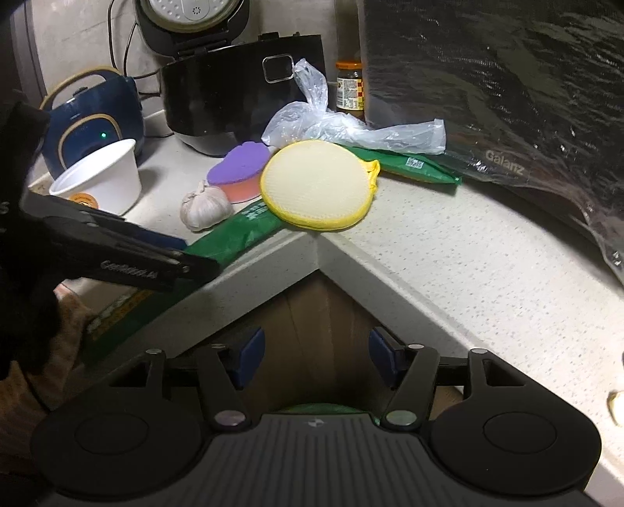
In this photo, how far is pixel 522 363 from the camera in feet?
0.489

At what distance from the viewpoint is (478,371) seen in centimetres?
6.8

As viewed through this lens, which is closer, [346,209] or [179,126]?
[346,209]

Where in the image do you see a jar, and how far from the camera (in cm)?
[349, 90], 40.7 cm

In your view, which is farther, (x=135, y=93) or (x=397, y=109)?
(x=135, y=93)

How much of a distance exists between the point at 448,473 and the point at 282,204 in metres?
0.237

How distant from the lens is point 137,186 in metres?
0.336

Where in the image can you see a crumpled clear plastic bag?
[343,129]

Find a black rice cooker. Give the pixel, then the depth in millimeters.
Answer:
(234, 98), 338 millimeters

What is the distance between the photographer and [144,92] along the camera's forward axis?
0.509 meters

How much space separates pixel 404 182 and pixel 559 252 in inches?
7.60

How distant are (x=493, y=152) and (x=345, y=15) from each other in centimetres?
40.9

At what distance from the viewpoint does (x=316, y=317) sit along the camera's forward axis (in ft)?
1.110

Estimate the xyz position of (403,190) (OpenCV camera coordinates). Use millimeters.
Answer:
(99, -76, 303)

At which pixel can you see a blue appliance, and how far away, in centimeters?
[94, 117], 31.5 centimeters

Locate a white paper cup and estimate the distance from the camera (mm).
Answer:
(101, 179), 268 mm

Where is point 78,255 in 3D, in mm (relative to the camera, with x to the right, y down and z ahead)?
(-122, -2, 113)

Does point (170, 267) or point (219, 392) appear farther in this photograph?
point (170, 267)

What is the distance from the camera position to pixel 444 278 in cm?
21.0

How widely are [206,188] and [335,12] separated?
0.452m

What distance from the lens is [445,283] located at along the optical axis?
0.677ft

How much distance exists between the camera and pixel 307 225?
9.81 inches

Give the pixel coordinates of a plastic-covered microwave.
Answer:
(507, 98)
